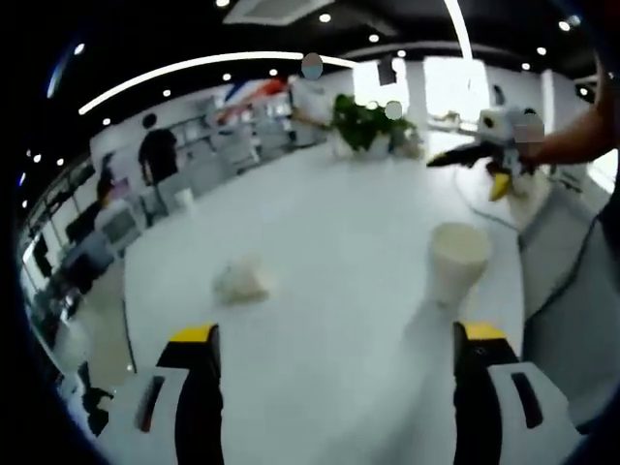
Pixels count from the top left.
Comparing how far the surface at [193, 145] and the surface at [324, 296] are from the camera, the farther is the surface at [193, 145].
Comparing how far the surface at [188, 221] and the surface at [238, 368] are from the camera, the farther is the surface at [188, 221].
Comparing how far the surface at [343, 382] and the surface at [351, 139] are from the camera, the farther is the surface at [351, 139].
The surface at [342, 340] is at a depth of 23.1 cm.
